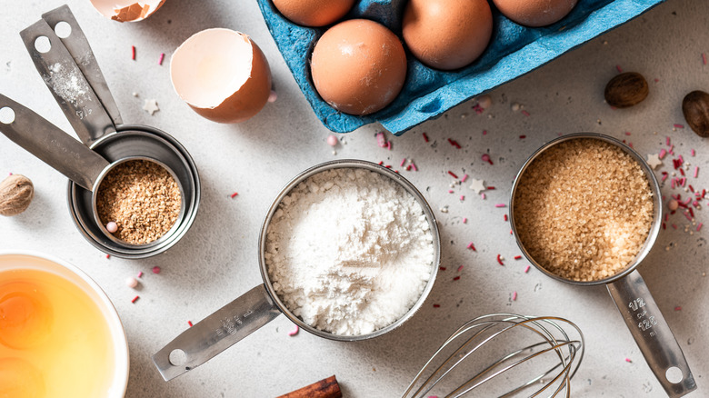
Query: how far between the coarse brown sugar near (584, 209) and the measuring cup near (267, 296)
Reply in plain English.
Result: The straight-line distance between the coarse brown sugar near (584, 209) and the measuring cup near (267, 296) is 15.5 cm.
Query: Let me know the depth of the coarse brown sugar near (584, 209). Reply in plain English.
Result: The distance between the lens and the coarse brown sugar near (584, 209) is 36.7 cm.
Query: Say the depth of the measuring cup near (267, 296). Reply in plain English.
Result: The distance between the lens and the measuring cup near (267, 296) is 35.1 cm.
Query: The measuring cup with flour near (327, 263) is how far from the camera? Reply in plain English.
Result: Along the camera's viewing axis, the measuring cup with flour near (327, 263) is 34.7 cm out.
